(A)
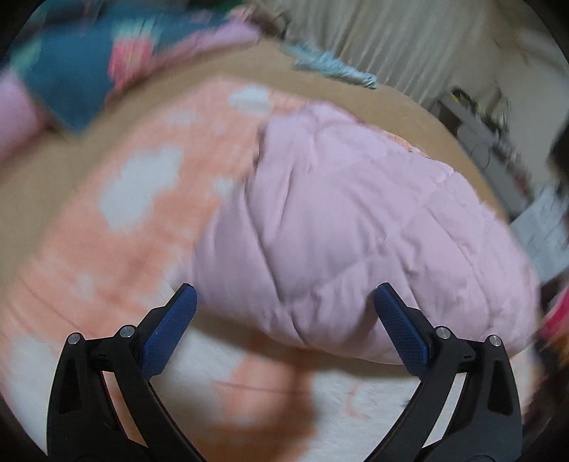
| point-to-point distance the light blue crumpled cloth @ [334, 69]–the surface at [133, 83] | 76.6 cm |
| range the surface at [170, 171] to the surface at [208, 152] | 6.3 cm |
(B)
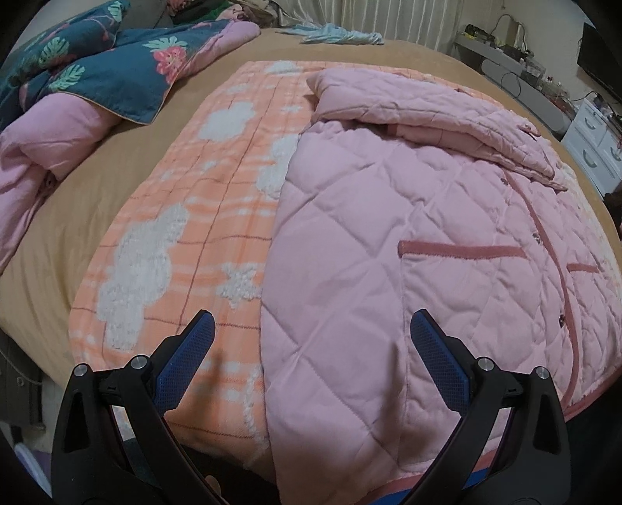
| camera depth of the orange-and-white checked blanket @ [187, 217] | 21.0 cm |
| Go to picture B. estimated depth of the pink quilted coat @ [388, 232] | 16.4 cm |
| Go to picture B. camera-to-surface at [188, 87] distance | 46.5 cm |
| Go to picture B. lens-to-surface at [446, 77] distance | 60.6 cm |
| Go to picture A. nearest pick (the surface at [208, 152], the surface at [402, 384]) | The surface at [402, 384] |
